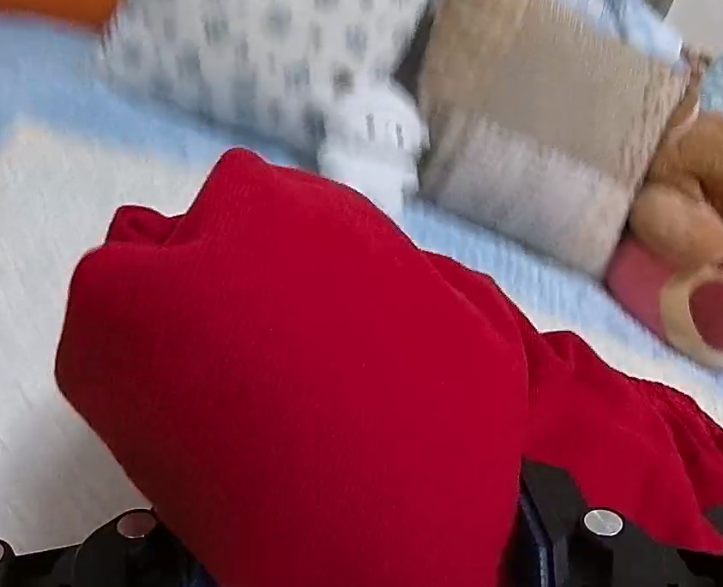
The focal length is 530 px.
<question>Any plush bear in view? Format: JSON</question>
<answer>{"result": true}</answer>
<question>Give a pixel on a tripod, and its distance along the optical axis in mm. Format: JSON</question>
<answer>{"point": null, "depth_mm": null}</answer>
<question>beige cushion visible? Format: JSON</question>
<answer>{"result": true}</answer>
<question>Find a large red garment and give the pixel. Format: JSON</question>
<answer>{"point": [322, 385]}</answer>
